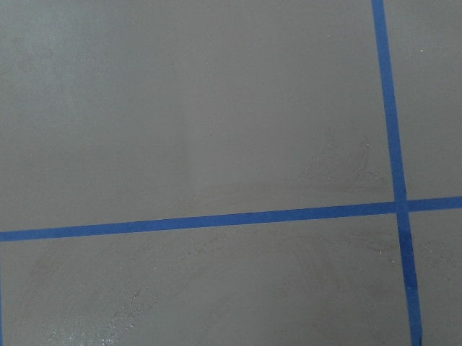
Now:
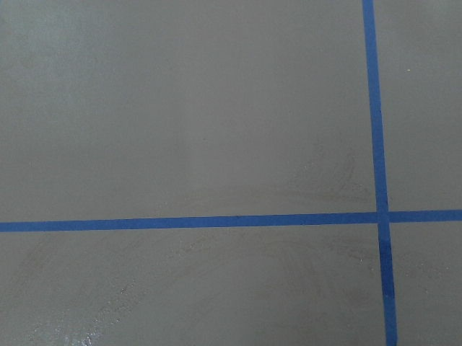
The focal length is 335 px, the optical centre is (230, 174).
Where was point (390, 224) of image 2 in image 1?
[410, 213]
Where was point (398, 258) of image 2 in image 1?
[419, 248]
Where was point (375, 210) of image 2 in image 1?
[392, 199]
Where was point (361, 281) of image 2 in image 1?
[382, 274]
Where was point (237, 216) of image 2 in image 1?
[249, 213]
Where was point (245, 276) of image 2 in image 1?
[261, 274]
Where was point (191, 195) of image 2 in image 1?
[201, 194]
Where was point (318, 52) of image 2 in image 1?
[325, 37]
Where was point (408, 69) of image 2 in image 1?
[421, 50]
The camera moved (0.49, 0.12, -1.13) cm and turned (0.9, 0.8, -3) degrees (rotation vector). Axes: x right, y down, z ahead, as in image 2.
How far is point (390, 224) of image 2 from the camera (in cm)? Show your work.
In image 1: (410, 213)
Lens distortion: small
Corrected for the turn = (410, 213) rotated by (-0.9, -0.8, 3) degrees = (402, 227)
Shift in x = 402 − 390 = 12 px
Pixels from centre = 402 − 230 = 172 px
Depth = (focal length × move right − pixels from centre × move ahead) ÷ shift = (335 × 0.49 − 172 × (-1.13)) ÷ 12 = (164.15 − (-194.36)) ÷ 12 = 358.51 ÷ 12 = 29.9 cm
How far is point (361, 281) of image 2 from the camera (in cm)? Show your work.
In image 1: (382, 274)
Lens distortion: small
Corrected for the turn = (382, 274) rotated by (-0.9, -0.8, 3) degrees = (372, 287)
Shift in x = 372 − 361 = 11 px
Pixels from centre = 372 − 230 = 142 px
Depth = (focal length × move right − pixels from centre × move ahead) ÷ shift = (335 × 0.49 − 142 × (-1.13)) ÷ 11 = (164.15 − (-160.46)) ÷ 11 = 324.61 ÷ 11 = 29.5 cm
